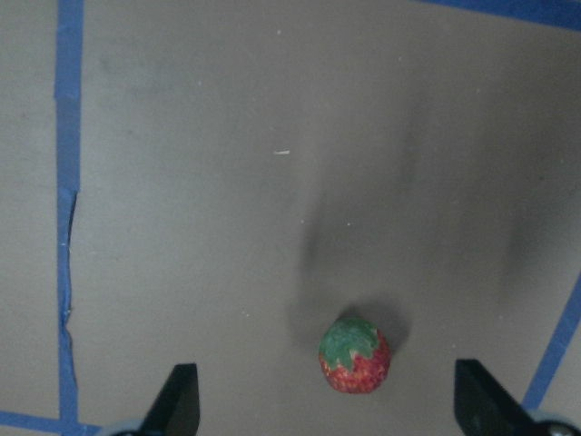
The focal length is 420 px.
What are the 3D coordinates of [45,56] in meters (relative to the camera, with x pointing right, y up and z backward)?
(-0.094, 0.062, -0.160)

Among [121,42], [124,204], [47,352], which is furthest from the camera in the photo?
[47,352]

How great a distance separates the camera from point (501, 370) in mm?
201

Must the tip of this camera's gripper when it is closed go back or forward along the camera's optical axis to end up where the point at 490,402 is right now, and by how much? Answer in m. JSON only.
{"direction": "back", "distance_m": 0.042}

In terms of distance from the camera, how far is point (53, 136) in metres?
0.17

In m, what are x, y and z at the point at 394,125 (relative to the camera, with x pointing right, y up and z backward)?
(0.040, 0.037, -0.165)

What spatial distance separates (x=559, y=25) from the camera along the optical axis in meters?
0.15

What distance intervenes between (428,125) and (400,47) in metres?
0.03

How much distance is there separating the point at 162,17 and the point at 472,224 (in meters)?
0.15

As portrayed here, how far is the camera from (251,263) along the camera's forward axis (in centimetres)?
18.5

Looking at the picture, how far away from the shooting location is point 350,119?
0.17 metres

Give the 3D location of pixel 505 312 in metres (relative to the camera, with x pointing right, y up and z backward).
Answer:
(0.097, -0.042, -0.191)

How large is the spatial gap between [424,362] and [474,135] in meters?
0.11

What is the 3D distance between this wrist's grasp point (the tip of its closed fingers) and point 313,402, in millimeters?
59

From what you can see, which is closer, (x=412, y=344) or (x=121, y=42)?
(x=121, y=42)

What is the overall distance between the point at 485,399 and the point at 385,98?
4.27 inches

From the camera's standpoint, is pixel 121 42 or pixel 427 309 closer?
pixel 121 42

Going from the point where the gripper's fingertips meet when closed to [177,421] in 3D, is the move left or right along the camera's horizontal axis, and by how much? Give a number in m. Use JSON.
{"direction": "left", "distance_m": 0.045}

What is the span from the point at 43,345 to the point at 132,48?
144mm

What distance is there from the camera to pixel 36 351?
0.663ft

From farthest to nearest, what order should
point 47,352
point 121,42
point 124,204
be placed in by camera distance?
point 47,352 → point 124,204 → point 121,42

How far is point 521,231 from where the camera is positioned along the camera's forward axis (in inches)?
7.01

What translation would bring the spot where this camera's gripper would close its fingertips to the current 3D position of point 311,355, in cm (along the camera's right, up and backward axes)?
(-0.3, -0.7, -4.0)

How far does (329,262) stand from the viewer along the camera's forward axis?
7.27 inches

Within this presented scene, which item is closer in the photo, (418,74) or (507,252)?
(418,74)

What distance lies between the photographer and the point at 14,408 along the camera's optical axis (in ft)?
0.70
